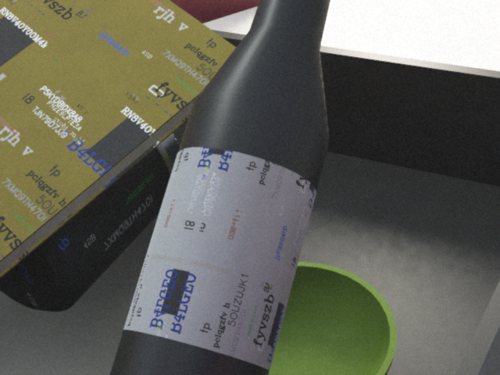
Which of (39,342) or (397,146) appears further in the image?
(397,146)

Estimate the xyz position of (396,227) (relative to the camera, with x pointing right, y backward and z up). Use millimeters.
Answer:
(82, -489, -23)

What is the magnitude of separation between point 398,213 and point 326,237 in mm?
44

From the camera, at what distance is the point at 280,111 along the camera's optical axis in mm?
342

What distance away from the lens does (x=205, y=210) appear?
33.2cm

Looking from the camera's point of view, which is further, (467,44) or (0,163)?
(467,44)

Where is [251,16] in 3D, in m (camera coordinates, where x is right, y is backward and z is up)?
(0.002, -0.734, 0.143)

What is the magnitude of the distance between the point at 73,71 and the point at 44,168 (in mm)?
60

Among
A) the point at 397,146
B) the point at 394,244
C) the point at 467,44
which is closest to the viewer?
the point at 394,244

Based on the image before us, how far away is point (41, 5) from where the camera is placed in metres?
0.483

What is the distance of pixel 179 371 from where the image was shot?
0.316 m

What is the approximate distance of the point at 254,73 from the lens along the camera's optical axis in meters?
0.351

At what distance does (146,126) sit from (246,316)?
14.1 centimetres

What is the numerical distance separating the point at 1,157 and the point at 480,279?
0.817 feet

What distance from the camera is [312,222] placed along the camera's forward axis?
503 millimetres

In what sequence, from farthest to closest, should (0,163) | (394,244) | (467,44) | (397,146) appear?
(467,44)
(397,146)
(394,244)
(0,163)

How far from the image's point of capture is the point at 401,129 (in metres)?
0.518

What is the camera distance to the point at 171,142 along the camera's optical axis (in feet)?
1.632

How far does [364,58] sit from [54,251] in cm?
20.6

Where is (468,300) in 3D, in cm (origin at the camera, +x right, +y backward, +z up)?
(10.9, -43.8, -5.7)

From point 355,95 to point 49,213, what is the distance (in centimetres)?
20.3

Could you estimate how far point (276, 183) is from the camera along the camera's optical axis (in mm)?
337
